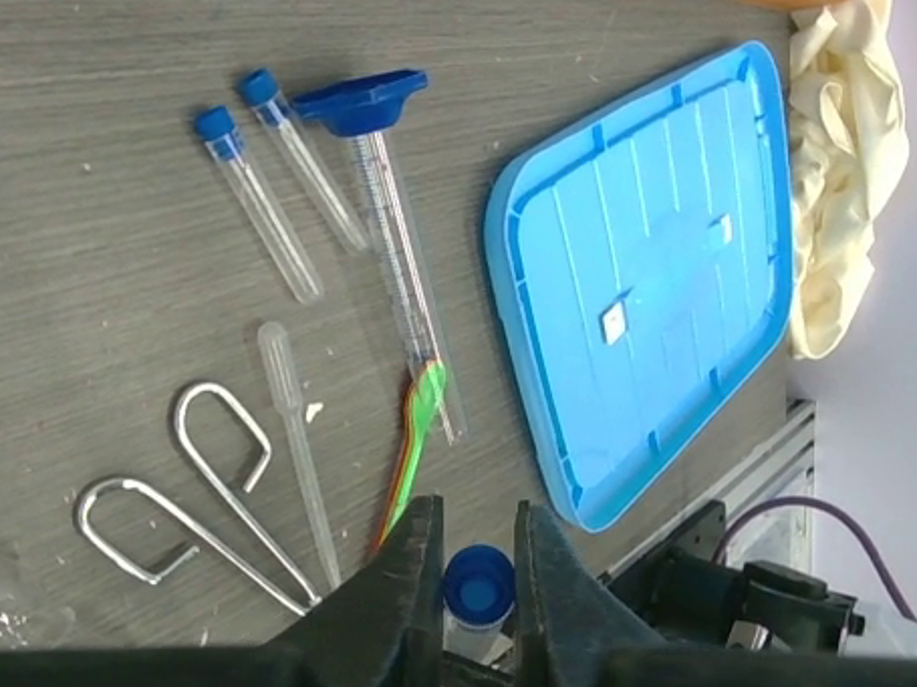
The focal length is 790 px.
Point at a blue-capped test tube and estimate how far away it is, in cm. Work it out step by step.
Position in the image: (216, 129)
Edge pixels: (207, 112), (318, 299)
Apparent size = √((318 − 207)² + (299 − 112)²) = 217 px
True size ≈ 8.6 cm
Depth = focal length × true size / apparent size = 790 × 8.6 / 217 = 31.3 cm
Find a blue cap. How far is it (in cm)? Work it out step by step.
Position in the image: (480, 573)
Edge pixels: (478, 544), (478, 627)
Apparent size = 627 − 544 = 83 px
True size ≈ 1.3 cm
Depth = focal length × true size / apparent size = 790 × 1.3 / 83 = 12.4 cm
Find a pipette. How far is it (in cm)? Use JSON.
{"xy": [275, 347], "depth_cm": 32.0}
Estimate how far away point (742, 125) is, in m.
0.59
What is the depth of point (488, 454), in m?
0.44
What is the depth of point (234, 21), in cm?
29.6
